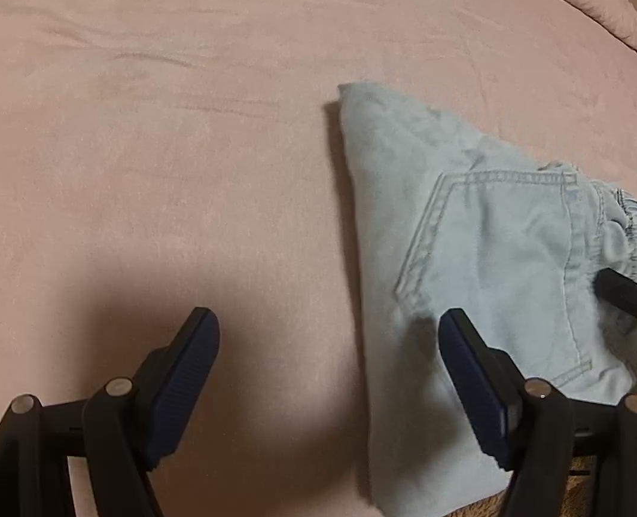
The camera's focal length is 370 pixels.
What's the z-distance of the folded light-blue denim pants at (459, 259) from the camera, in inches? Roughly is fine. About 6 in.
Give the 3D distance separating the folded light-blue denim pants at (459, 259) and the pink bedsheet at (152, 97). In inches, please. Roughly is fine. About 7 in.
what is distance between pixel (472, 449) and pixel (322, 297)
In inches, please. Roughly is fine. About 4 in.
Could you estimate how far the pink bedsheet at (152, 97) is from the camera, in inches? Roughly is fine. About 7 in.
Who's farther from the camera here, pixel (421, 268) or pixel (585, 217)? Pixel (585, 217).
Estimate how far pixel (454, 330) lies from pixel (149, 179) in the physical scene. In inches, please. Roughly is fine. About 6 in.
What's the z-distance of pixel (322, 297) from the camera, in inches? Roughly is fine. About 6 in.
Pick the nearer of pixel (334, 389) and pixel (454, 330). Pixel (454, 330).
